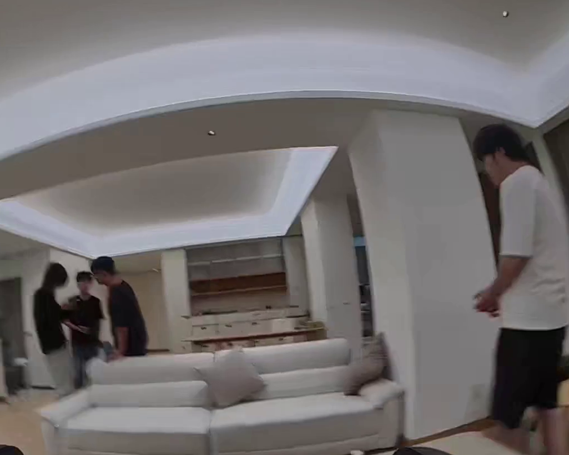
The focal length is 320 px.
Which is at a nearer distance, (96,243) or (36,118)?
(36,118)

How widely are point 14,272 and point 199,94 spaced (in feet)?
15.833

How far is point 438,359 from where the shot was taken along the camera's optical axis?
6.074ft

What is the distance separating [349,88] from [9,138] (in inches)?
96.41

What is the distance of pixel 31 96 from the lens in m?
1.682

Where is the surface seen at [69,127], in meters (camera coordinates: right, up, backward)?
(-1.395, 0.766, -1.765)

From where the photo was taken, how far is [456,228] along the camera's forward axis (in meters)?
2.040

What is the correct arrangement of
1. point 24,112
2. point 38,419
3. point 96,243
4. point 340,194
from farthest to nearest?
point 96,243, point 340,194, point 38,419, point 24,112

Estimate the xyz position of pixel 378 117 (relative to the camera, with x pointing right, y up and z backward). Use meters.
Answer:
(0.682, 0.783, -2.147)

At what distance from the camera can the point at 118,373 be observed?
2213 mm

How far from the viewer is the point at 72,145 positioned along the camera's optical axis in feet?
6.319

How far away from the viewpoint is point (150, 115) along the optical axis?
189.5cm

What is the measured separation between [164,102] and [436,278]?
6.764 feet

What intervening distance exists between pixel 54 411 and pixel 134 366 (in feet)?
2.614

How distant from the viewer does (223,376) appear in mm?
2149

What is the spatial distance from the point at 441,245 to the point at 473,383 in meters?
1.001

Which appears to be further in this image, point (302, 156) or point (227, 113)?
point (302, 156)

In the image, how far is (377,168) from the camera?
2.306 meters

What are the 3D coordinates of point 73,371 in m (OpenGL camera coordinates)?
(-1.841, -1.230, -2.127)

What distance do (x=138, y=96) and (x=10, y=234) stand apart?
11.112 ft

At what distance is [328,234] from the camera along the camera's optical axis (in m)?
4.078

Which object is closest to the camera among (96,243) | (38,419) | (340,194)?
(38,419)

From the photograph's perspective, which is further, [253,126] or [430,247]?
[253,126]
